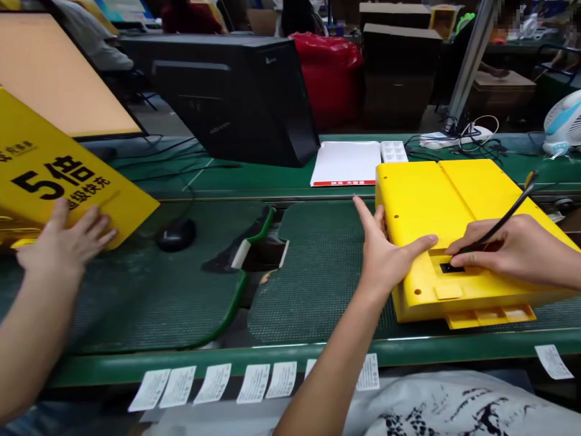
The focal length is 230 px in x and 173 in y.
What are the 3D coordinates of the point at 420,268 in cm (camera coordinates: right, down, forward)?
(14.1, 7.7, 23.2)

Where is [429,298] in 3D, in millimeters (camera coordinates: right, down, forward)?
(135, 110, 206)

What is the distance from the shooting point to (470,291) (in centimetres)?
19.4

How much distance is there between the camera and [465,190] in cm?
29.6

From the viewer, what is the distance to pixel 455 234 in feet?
0.806

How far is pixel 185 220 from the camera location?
0.661 metres

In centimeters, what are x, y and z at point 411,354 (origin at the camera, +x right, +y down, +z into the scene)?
(16.6, 26.3, 30.3)

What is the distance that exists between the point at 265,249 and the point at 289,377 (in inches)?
17.43

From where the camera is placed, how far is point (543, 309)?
0.903ft

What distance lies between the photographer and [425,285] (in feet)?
0.706

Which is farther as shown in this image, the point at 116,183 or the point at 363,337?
the point at 116,183

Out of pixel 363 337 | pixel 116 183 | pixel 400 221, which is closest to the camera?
pixel 363 337

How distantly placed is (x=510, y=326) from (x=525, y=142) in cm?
87.0

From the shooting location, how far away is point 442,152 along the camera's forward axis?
0.645 metres

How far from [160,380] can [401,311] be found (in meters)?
0.342

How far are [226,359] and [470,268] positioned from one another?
0.377m

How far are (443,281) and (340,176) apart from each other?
1.567ft

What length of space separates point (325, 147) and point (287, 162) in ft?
0.620

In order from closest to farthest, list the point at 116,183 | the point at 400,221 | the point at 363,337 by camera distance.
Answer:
the point at 363,337, the point at 400,221, the point at 116,183

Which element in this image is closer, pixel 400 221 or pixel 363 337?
pixel 363 337

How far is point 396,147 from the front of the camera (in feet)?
2.215

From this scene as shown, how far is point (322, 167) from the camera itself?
679mm
